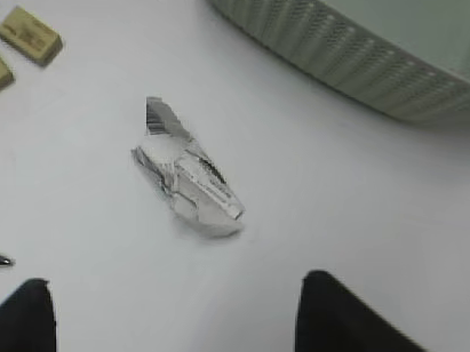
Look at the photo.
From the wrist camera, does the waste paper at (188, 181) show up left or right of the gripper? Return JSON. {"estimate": "right"}
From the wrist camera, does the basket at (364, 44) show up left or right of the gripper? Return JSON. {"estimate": "right"}
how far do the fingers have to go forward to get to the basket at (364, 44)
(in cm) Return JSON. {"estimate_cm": 18.6}
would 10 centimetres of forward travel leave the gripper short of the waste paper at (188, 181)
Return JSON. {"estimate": true}
